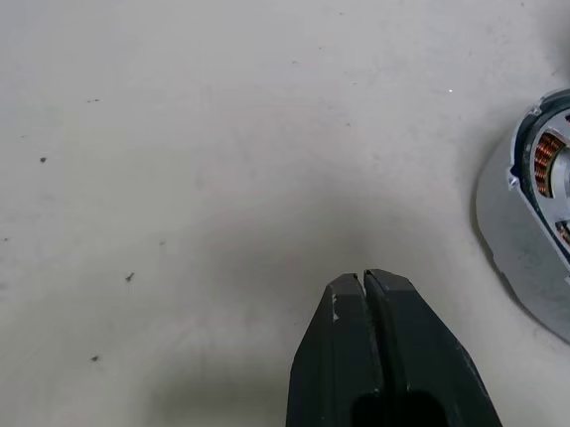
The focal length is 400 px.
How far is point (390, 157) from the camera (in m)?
0.143
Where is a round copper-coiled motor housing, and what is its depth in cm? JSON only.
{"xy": [557, 186], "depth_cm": 12.0}
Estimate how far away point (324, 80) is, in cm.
15.7
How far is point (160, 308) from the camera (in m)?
0.111
